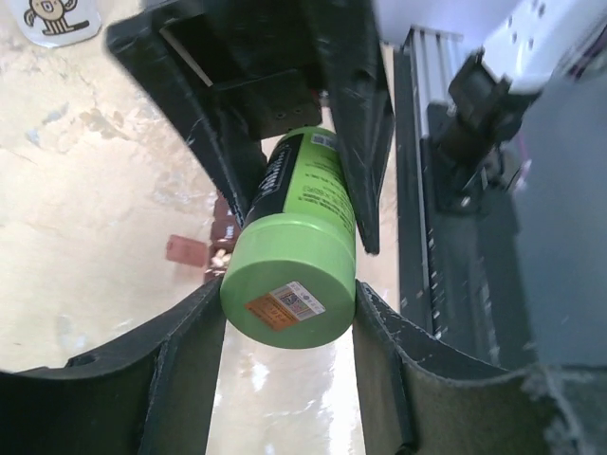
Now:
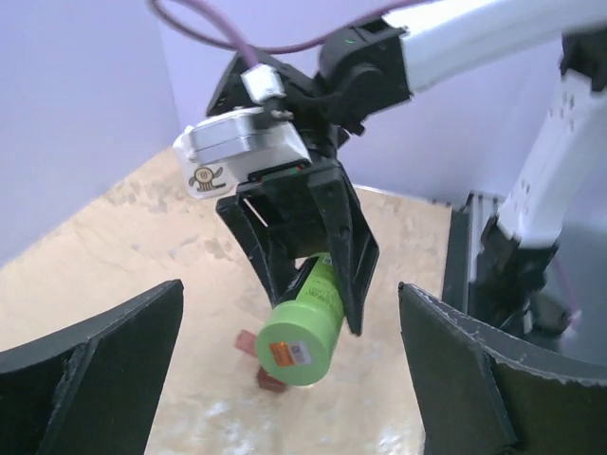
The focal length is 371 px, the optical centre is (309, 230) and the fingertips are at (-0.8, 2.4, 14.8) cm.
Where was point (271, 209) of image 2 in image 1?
[217, 50]
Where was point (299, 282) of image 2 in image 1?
[281, 180]
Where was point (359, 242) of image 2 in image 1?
[377, 102]
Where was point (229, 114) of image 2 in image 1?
out of view
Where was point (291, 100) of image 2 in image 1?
out of view
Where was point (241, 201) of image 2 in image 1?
[156, 32]
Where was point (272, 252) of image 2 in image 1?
[226, 131]
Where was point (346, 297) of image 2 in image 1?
[362, 197]
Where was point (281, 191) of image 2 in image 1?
[237, 7]
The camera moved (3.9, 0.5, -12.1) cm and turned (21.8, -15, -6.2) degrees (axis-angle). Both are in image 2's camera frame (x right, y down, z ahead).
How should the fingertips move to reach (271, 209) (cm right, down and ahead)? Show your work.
In image 1: (217, 50)
Lens distortion: small
Corrected for the turn = (217, 50) rotated by (-21.8, 15, 6.2) degrees = (331, 203)
Shift in x = 331 - 271 = 60 px
Pixels from centre = 331 - 309 = 22 px
Depth = (focal length · move right - pixels from centre · move ahead) / shift = (371 · 3.9 - 22 · (-12.1)) / 60 = (1446.9 - (-266.2)) / 60 = 1713.1 / 60 = 28.6 cm
Right of the camera = (x - centre x) · depth / focal length = (271 - 309) · 28.6 / 371 = -2.9 cm
Down from the camera = (y - centre y) · depth / focal length = (209 - 230) · 28.6 / 371 = -1.6 cm
From the fingertips = (right, down, depth) - fingertips = (-2.9, -1.6, 28.6) - (-0.8, 2.4, 14.8) = (-2.1, -4.0, 13.8) cm
Between the fingers? no
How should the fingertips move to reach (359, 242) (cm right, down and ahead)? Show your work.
In image 1: (377, 102)
Lens distortion: small
Corrected for the turn = (377, 102) rotated by (-21.8, 15, 6.2) degrees = (486, 258)
Shift in x = 486 - 359 = 127 px
Pixels from centre = 486 - 309 = 177 px
Depth = (focal length · move right - pixels from centre · move ahead) / shift = (371 · 3.9 - 177 · (-12.1)) / 127 = (1446.9 - (-2141.7)) / 127 = 3588.6 / 127 = 28.3 cm
Right of the camera = (x - centre x) · depth / focal length = (359 - 309) · 28.3 / 371 = 3.8 cm
Down from the camera = (y - centre y) · depth / focal length = (242 - 230) · 28.3 / 371 = 0.9 cm
From the fingertips = (right, down, depth) - fingertips = (3.8, 0.9, 28.3) - (-0.8, 2.4, 14.8) = (4.6, -1.5, 13.5) cm
Between the fingers? no
